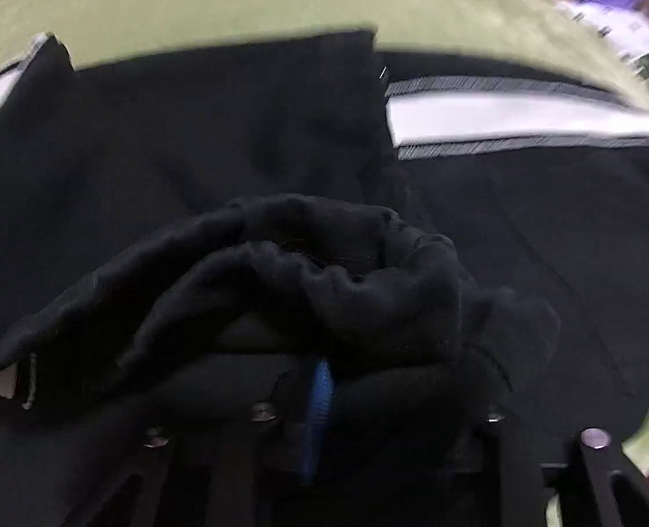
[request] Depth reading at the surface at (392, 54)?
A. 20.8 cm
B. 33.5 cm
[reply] A. 20.8 cm
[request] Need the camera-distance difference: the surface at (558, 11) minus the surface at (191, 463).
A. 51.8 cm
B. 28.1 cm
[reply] A. 51.8 cm
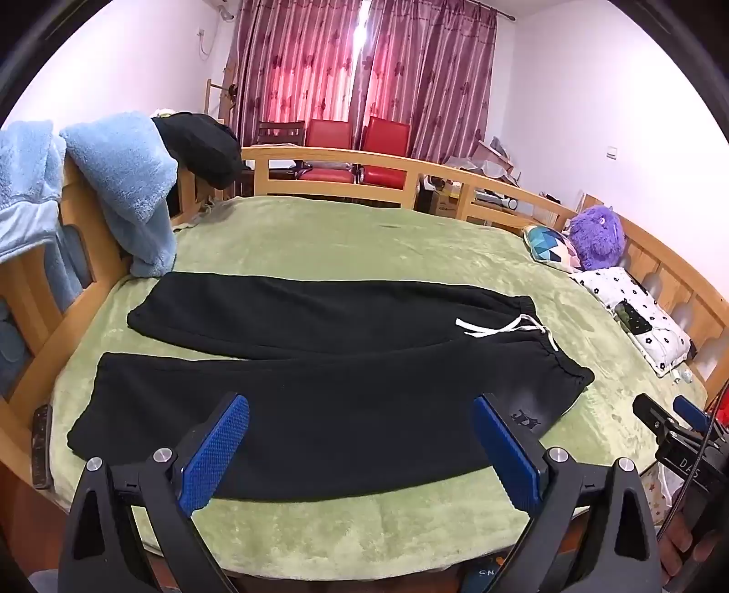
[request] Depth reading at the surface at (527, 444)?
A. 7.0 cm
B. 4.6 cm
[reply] A. 7.0 cm
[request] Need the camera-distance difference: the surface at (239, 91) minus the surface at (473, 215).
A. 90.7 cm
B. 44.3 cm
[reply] B. 44.3 cm
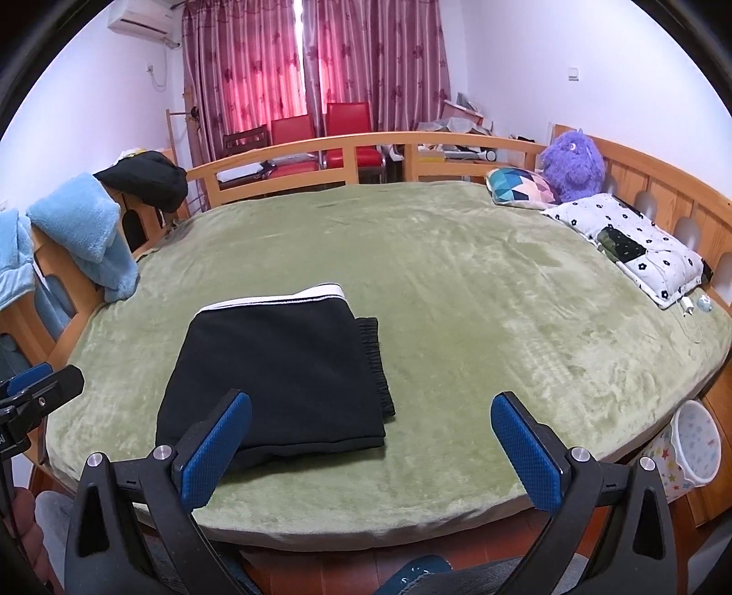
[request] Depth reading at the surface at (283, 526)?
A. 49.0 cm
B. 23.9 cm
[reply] B. 23.9 cm
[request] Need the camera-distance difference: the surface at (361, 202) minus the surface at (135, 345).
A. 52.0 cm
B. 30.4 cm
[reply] A. 52.0 cm
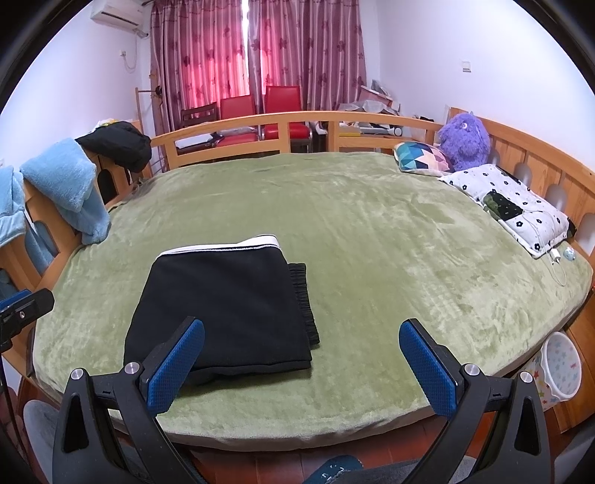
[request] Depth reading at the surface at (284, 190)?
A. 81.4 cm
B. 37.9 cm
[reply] A. 81.4 cm
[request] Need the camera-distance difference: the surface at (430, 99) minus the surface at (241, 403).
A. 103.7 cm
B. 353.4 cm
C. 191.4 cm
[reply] A. 103.7 cm
